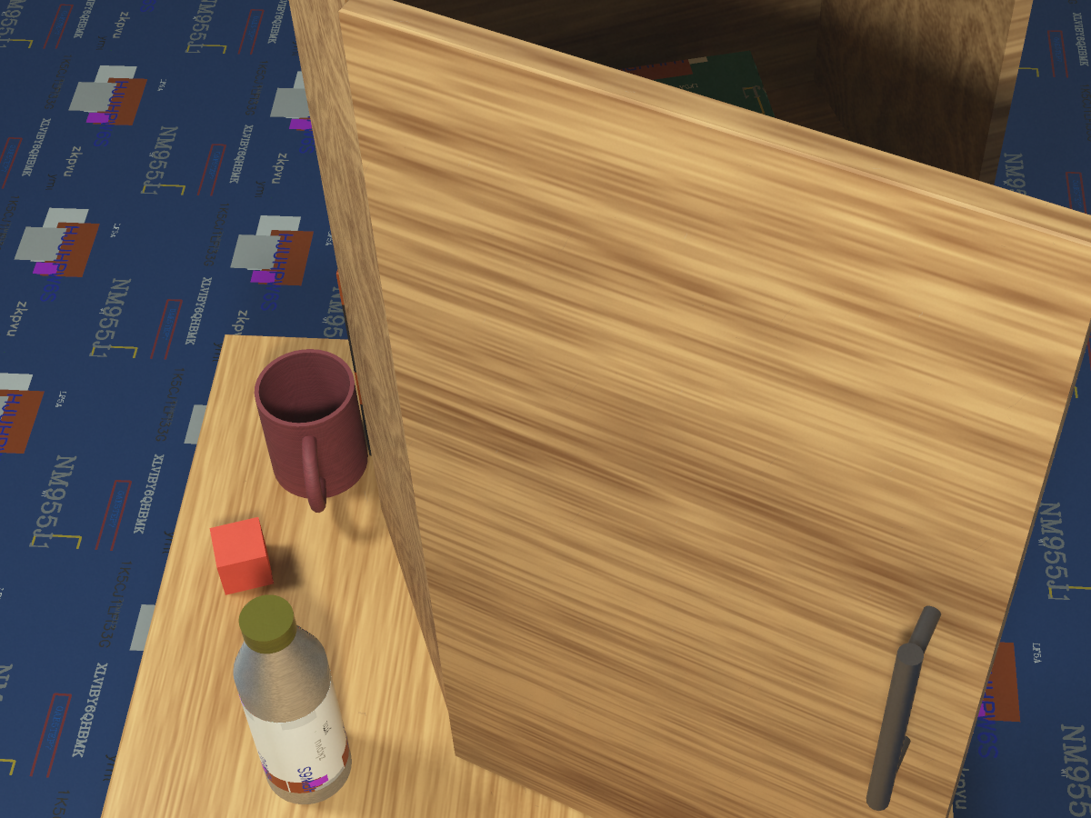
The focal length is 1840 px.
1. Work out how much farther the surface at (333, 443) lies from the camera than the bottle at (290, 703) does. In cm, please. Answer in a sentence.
The surface at (333, 443) is 19.6 cm farther back.
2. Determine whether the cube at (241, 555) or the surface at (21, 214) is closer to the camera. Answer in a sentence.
The cube at (241, 555) is closest.
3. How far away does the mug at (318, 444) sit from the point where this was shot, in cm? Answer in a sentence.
It's 122.0 cm away.
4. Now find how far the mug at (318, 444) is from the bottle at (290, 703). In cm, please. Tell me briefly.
~23.7 cm
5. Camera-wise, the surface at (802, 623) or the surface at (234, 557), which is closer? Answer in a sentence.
The surface at (802, 623) is the nearer one.
